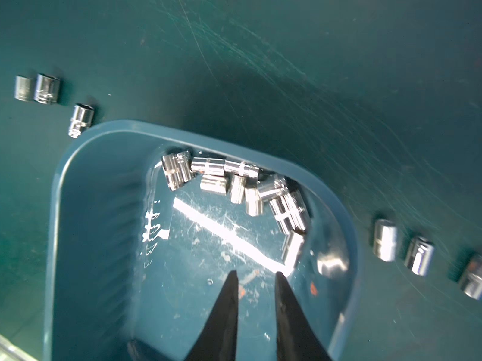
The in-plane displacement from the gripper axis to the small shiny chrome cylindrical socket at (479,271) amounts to 15 centimeters to the right and 3 centimeters down.
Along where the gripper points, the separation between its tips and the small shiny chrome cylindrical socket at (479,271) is 3 centimeters.
